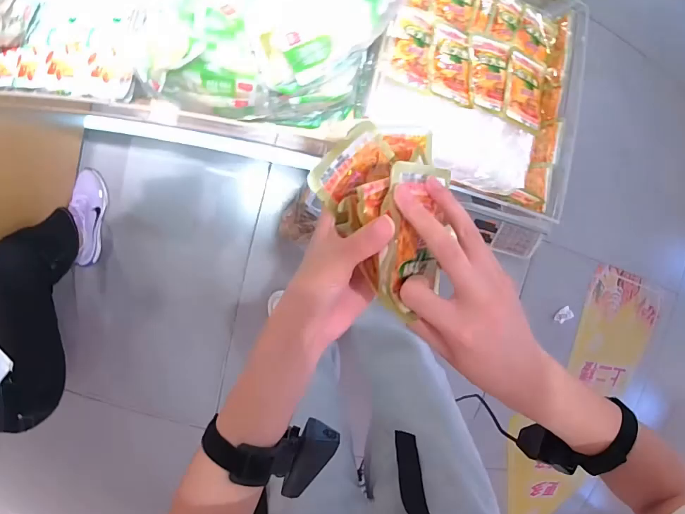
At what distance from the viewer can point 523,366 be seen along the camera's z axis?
0.265m

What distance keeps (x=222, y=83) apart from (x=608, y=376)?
1732 mm

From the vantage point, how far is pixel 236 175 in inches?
44.91

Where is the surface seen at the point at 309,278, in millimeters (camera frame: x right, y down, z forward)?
(-22, 14, 291)

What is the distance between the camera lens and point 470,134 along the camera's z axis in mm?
527

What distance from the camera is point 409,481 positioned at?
0.493 metres

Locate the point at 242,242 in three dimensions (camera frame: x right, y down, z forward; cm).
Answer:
(-27.3, -4.0, 116.6)

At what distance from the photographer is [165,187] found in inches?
42.86

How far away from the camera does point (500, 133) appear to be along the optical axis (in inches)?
20.67

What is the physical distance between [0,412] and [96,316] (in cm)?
49.8

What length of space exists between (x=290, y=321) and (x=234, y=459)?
112 millimetres

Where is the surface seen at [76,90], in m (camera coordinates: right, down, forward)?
(-0.312, -0.205, 0.420)

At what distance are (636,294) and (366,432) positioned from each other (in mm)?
1320

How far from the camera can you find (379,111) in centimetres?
48.5

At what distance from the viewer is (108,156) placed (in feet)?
3.376

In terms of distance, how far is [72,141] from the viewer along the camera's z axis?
0.934 m

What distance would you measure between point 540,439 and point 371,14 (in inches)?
16.52

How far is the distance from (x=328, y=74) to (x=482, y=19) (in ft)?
0.771
